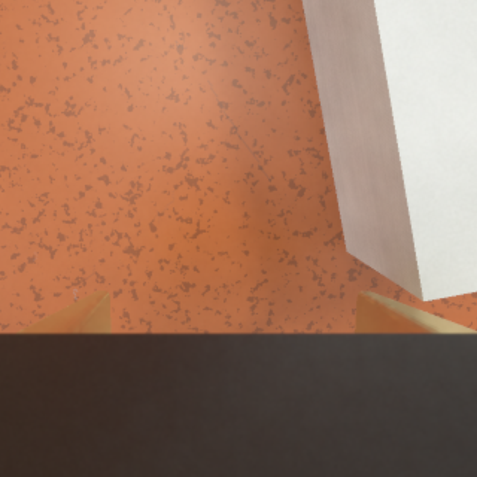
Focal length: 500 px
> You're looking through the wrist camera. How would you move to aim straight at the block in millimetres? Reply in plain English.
For the TCP to aim directly at the block, the required in-plane correction is 49 mm right and 58 mm up.
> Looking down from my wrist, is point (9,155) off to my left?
yep
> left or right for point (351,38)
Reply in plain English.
Relative to the end effector, point (351,38) falls on the right.
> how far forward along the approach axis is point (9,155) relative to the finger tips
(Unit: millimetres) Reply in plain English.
To be level with point (9,155), the gripper must still advance 58 mm.
